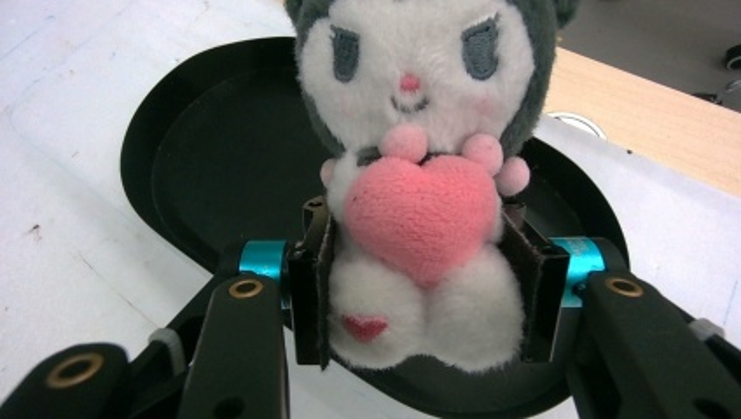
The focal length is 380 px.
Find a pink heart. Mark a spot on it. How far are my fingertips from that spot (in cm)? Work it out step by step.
Where the fingertips would meet: pixel (400, 231), depth ≈ 11.2 cm
Pink heart: pixel (420, 208), depth ≈ 7.2 cm
Forward = object depth − fingertip depth = 7.2 − 11.2 = -4.0 cm
Right of the fingertips ≈ 0.1 cm
Down from the fingertips ≈ -0.7 cm
Straight-line distance = √(forward² + right² + down²) = √((-4.0)² + 0.1² + (-0.7)²) = 4.1 cm
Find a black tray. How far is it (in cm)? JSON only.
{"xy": [224, 154], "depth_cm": 25.8}
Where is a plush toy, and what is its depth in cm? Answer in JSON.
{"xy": [425, 70], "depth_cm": 7.6}
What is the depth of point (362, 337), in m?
0.078
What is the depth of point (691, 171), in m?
0.246
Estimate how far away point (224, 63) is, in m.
0.268
